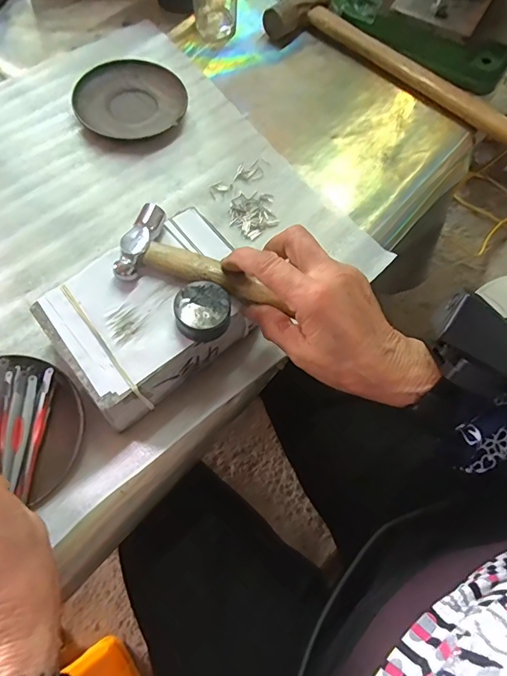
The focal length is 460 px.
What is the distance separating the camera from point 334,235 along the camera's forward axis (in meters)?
0.441

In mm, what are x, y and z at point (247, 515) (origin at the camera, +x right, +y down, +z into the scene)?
(-6, 174, 451)

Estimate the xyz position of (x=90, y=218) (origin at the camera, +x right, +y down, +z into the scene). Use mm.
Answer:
(-151, -111, 428)

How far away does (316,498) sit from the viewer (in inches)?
18.39

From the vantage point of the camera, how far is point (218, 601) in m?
0.393

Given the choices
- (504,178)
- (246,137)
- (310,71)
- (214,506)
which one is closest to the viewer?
(214,506)

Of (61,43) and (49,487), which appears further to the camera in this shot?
(61,43)

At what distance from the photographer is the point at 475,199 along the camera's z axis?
48.27 inches

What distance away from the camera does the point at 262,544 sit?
42.8cm

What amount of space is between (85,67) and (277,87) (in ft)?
0.703

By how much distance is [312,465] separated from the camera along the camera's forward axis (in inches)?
18.86

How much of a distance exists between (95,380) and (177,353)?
0.056m

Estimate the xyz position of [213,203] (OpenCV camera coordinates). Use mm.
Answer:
(-39, -130, 446)

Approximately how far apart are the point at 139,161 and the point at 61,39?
0.214 metres

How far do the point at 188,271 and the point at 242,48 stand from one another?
390 mm

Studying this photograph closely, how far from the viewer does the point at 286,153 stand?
485mm

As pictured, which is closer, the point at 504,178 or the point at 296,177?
the point at 296,177

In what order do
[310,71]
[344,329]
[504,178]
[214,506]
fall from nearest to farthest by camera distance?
[344,329], [214,506], [310,71], [504,178]

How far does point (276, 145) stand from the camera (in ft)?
1.599

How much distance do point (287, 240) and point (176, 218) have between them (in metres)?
0.104

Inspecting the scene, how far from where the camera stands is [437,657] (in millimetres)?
236

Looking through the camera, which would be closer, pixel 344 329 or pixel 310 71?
pixel 344 329

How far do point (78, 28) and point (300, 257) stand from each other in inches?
18.21
